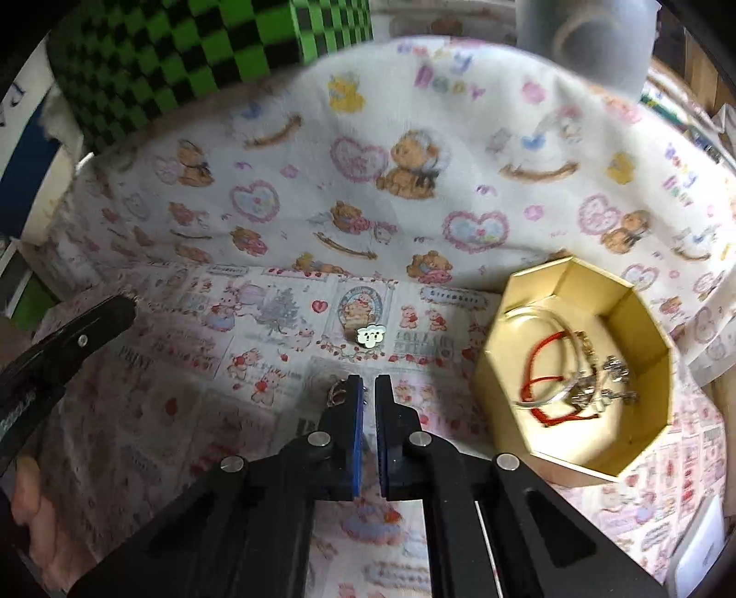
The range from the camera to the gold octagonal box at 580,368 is 0.13 metres.
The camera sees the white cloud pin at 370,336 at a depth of 0.16 metres.
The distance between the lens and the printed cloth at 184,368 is 0.16 metres.
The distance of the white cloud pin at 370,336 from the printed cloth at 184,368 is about 0.13 metres.
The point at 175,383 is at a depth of 0.16 metres.
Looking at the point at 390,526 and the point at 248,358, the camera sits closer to the point at 390,526.
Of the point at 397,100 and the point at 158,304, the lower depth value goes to the point at 397,100.
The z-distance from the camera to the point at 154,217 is 0.18 metres.
